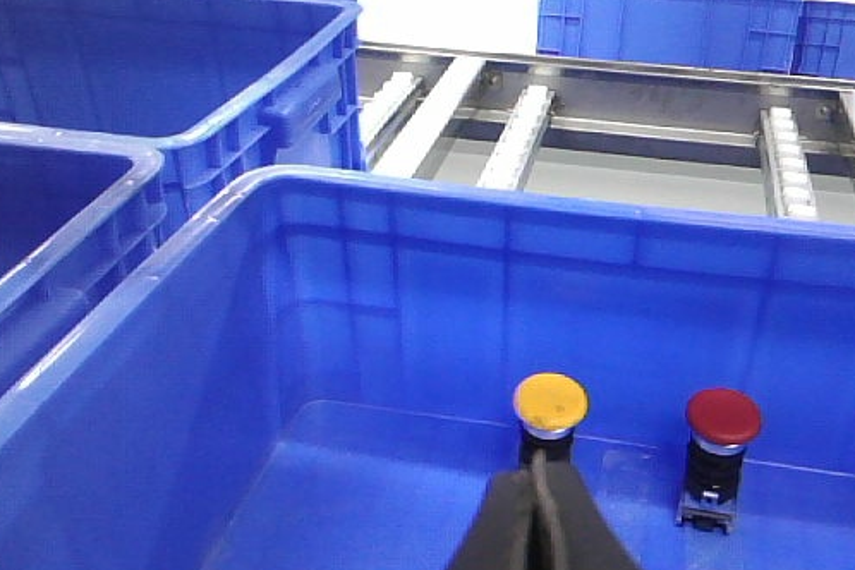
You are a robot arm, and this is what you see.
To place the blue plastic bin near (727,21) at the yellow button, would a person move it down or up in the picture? Down
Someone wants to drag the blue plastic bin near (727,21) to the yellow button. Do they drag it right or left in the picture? Left
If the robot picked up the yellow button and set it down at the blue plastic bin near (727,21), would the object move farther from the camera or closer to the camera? Farther
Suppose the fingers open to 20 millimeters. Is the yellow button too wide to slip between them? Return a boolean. True
